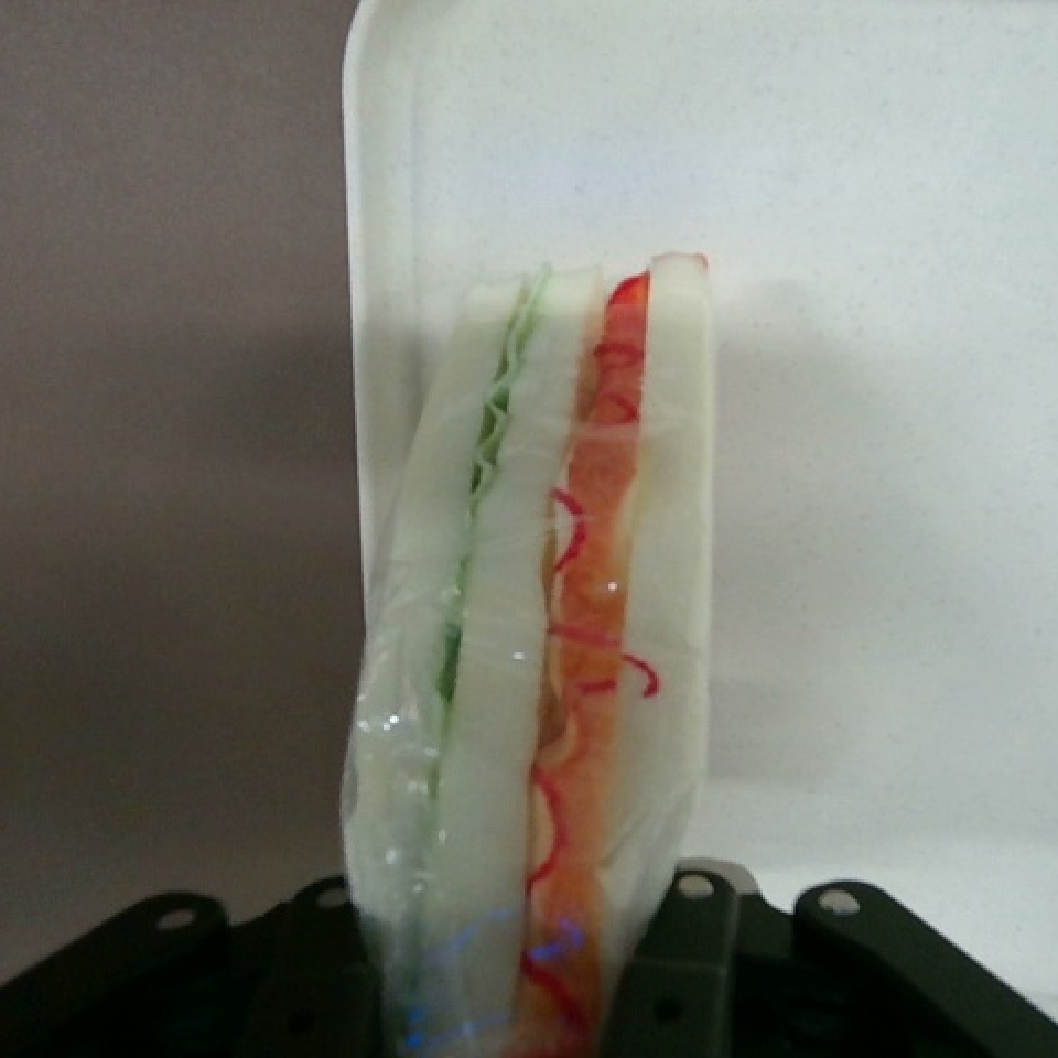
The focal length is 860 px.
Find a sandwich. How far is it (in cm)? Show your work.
Location: (541, 660)
Edge pixels: (366, 652), (707, 660)
Size in pixels = sqrt((707 - 366)^2 + (660 - 652)^2) = 341 px
True size: about 5.4 cm
Distance = focal length * true size / size in pixels = 860 * 5.4 / 341 = 13.6 cm
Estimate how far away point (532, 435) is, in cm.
15.1
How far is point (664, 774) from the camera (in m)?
0.12
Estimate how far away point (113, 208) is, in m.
0.20
